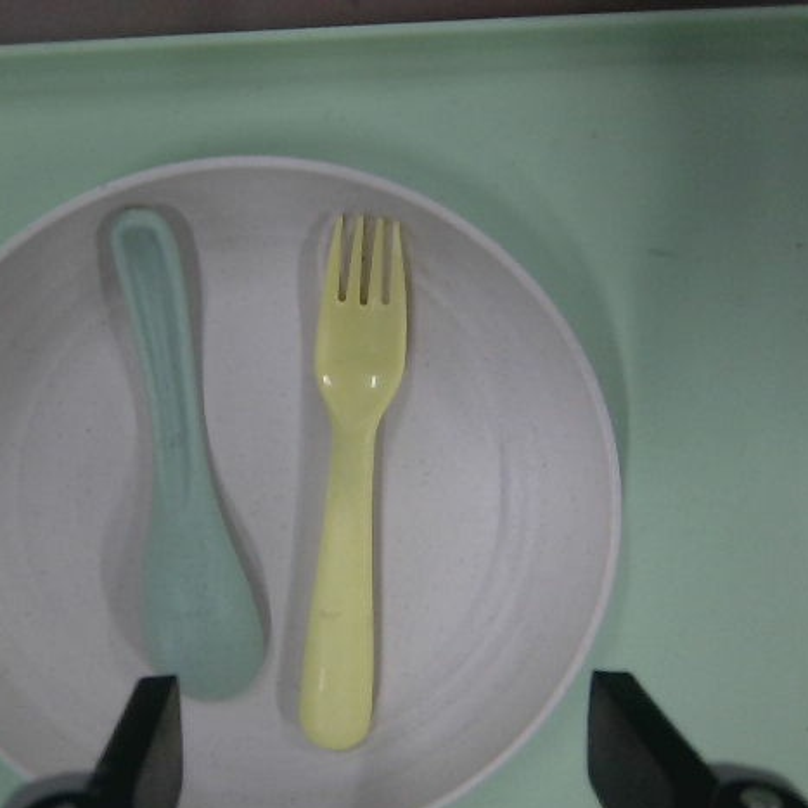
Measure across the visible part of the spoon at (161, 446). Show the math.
Physical size ≈ 14.5 cm
Edge pixels: (112, 223), (217, 698)
Size in pixels = √((217 − 112)² + (698 − 223)²) = 486 px
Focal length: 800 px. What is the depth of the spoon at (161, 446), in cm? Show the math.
Distance from the camera = focal length × physical size ÷ size in pixels = 800 × 14.5 ÷ 486 = 23.9 cm
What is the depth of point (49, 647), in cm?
24.1
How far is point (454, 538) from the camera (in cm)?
24.3
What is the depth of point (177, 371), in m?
0.225
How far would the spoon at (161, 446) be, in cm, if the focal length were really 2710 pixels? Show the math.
Distance from the camera = focal length × physical size ÷ size in pixels = 2710 × 14.5 ÷ 486 = 80.9 cm
